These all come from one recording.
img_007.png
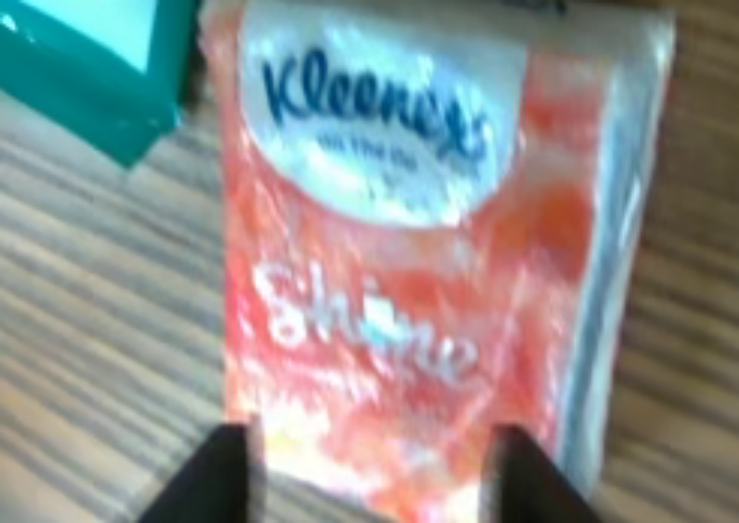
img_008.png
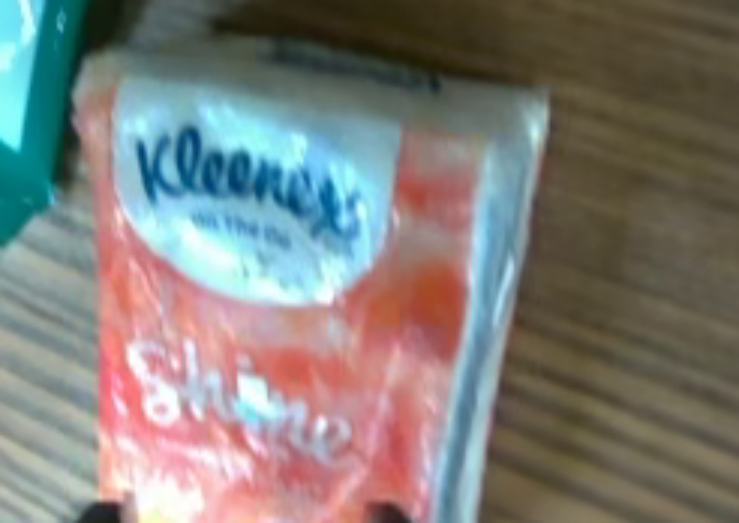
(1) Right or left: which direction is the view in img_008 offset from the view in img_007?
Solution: right
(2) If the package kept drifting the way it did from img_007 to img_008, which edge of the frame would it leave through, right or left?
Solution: left
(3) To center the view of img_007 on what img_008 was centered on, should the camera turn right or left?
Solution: right
